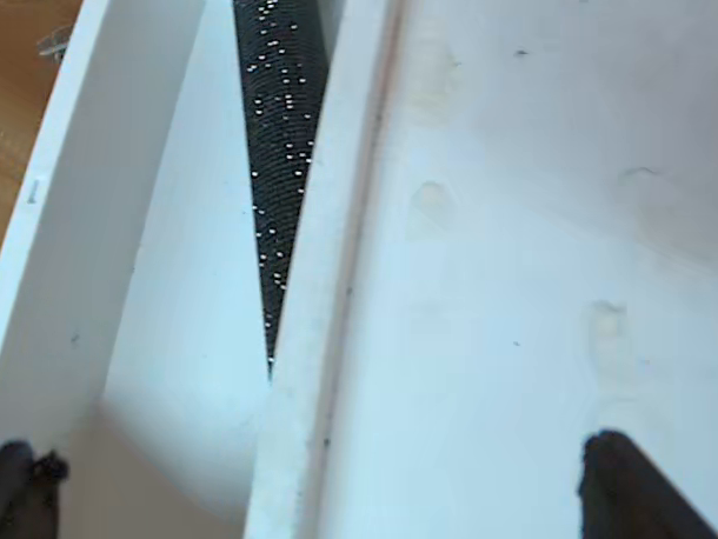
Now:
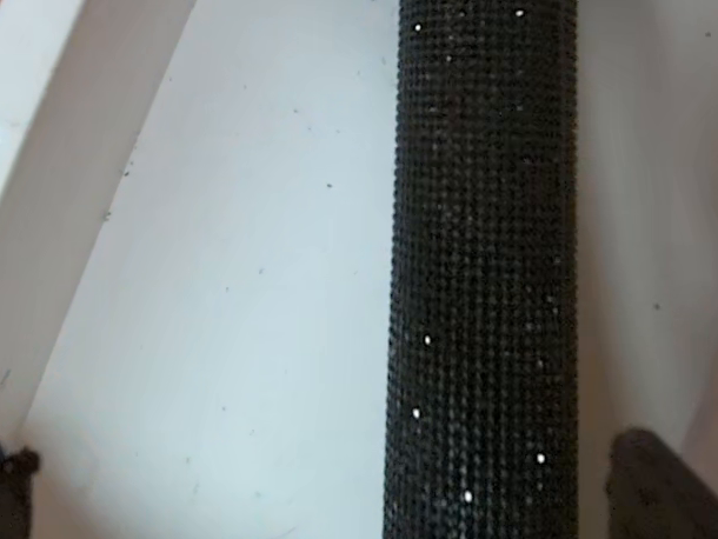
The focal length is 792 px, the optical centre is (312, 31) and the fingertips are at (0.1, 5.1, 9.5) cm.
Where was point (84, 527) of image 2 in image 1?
[136, 452]
